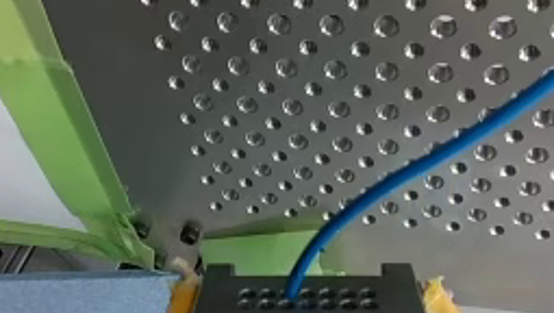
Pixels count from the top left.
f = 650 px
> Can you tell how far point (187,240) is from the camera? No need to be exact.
I'd estimate 0.37 m.
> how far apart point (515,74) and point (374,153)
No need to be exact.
About 0.07 m apart.
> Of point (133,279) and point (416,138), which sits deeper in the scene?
It would be point (133,279).
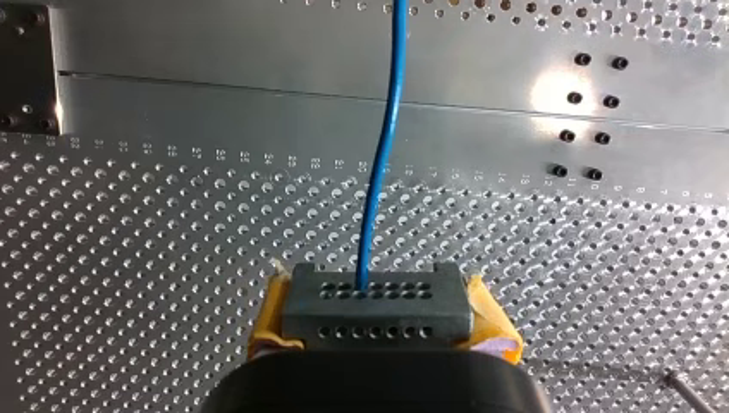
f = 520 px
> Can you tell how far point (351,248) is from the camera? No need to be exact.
I'd estimate 0.46 m.
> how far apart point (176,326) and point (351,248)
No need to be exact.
About 0.18 m apart.
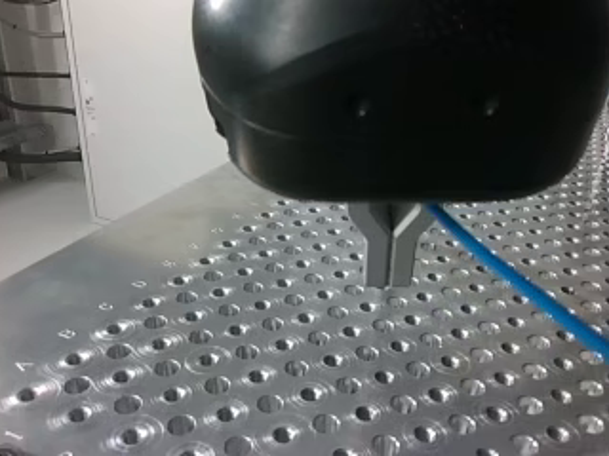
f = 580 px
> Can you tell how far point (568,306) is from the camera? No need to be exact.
I'd estimate 0.25 m.
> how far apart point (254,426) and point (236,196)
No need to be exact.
About 0.18 m apart.
